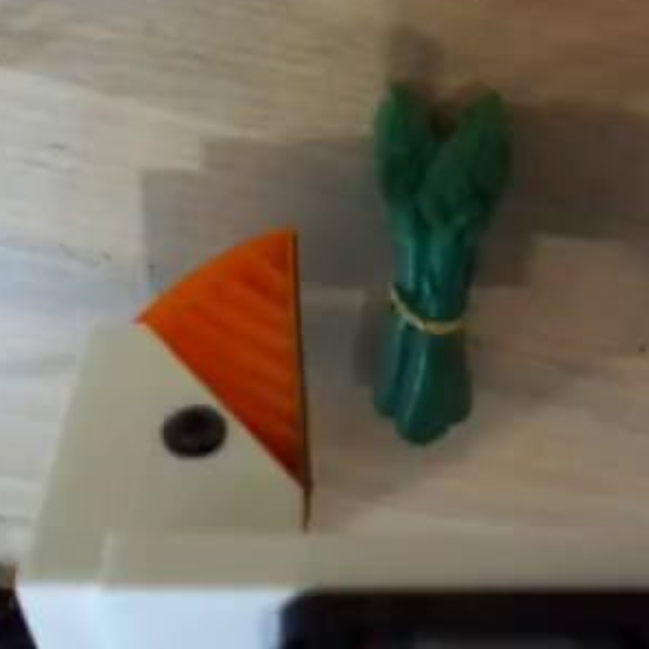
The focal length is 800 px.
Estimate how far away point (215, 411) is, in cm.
11.9
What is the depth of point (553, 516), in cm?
26.8
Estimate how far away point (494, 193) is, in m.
0.19
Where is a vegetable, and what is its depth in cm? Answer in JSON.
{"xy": [431, 267], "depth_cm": 20.2}
